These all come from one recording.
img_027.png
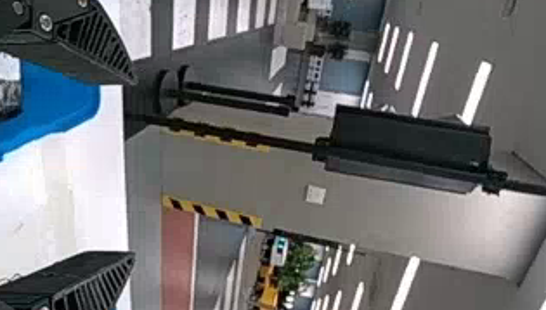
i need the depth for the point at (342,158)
1.75 meters
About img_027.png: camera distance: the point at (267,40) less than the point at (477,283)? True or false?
false
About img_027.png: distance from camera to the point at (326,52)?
11.56 meters
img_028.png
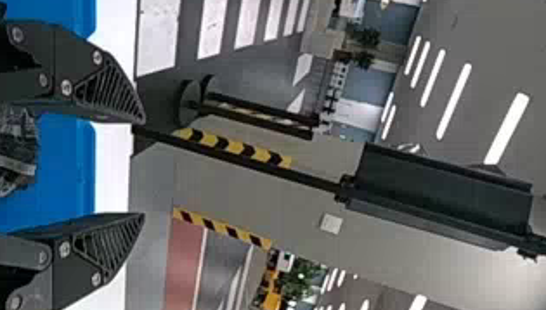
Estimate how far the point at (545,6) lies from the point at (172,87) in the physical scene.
4.05 meters
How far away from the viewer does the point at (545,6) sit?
4.04 meters
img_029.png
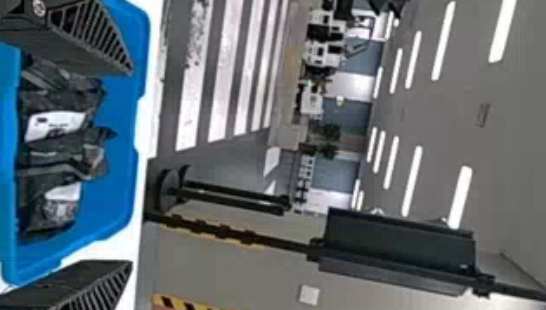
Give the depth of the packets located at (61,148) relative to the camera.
0.40 meters
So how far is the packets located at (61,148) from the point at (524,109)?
3.89 meters
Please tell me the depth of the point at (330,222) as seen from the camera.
1.87 meters
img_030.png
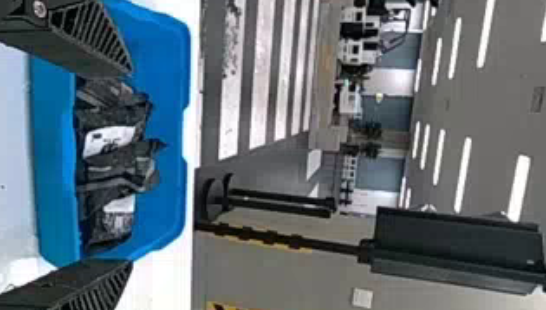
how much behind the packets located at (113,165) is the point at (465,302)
1.97 meters
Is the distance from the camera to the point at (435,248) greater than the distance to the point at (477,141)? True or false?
false
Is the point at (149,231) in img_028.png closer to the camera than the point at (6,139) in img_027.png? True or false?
false
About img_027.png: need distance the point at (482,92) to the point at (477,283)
1.98 meters
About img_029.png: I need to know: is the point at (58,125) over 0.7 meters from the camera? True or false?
false
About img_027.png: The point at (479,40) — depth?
4.42 meters
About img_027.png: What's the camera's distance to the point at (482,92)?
4.00 meters
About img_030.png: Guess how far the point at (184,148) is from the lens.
0.72 meters
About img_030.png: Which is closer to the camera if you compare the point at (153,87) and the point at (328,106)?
the point at (153,87)
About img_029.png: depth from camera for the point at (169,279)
2.78 meters
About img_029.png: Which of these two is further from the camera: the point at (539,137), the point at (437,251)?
the point at (539,137)
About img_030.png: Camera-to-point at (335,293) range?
2.60 meters
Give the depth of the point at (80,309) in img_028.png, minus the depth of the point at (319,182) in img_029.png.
-10.96 meters
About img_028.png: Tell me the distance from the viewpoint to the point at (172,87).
2.32 meters
